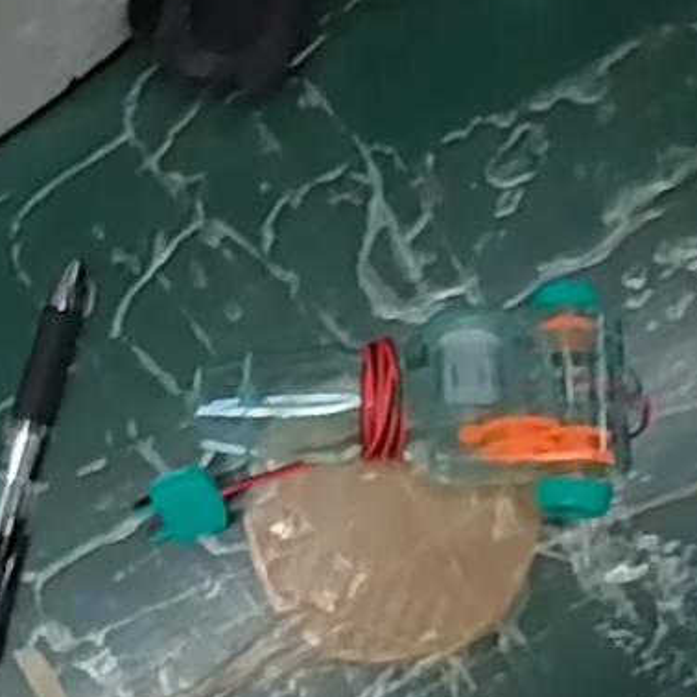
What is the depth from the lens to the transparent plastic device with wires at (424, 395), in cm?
34.8
